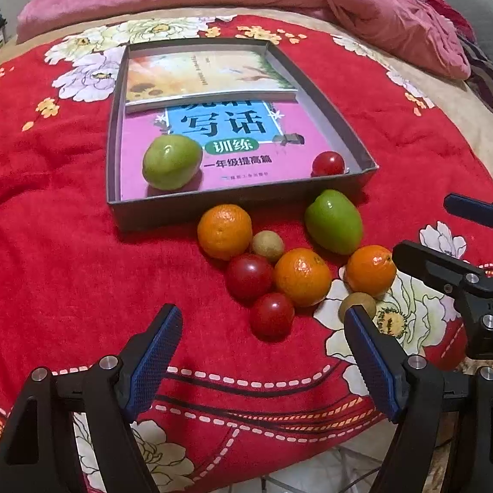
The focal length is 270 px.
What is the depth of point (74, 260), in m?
0.154
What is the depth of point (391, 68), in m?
0.457
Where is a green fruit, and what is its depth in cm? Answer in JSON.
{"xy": [332, 218], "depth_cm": 19.9}
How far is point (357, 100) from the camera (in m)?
0.339
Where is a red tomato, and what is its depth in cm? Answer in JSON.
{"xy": [272, 313], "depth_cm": 16.4}
